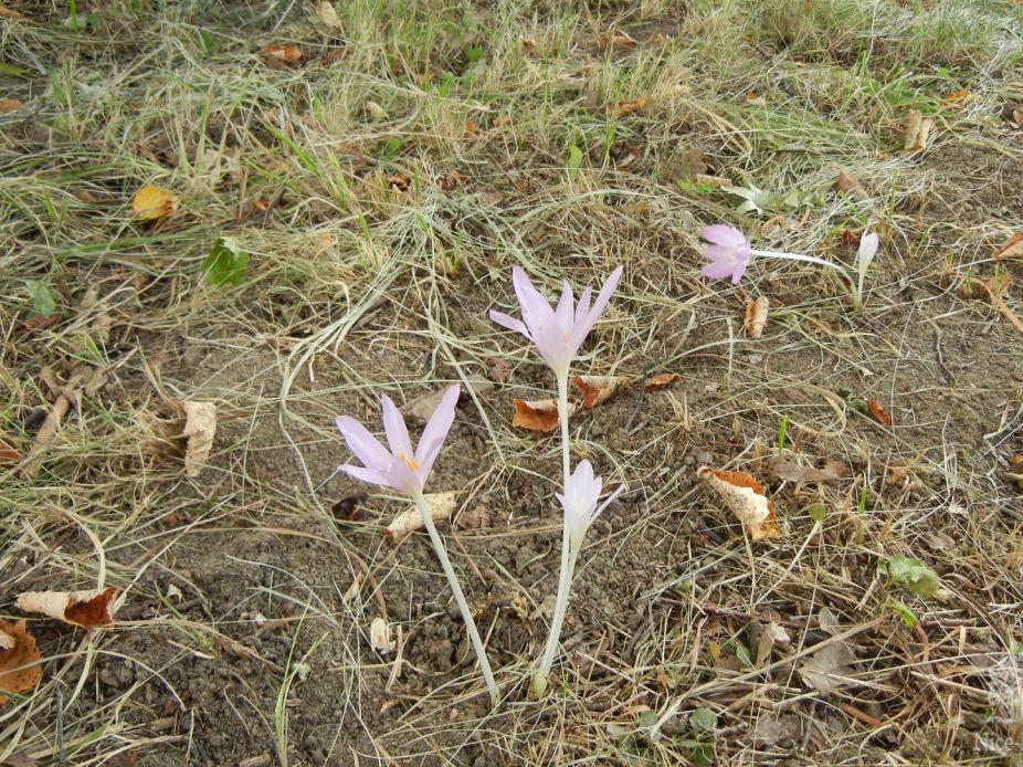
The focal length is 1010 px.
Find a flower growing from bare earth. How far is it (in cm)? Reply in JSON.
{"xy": [558, 354], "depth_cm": 41.6}
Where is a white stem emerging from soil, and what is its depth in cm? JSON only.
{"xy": [566, 546], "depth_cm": 41.4}
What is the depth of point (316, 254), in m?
0.665
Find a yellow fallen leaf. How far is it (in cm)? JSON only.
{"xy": [745, 501], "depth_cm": 50.2}
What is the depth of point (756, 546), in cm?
49.8
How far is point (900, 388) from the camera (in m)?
0.586
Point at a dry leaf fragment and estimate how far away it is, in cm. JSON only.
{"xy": [73, 607], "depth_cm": 45.8}
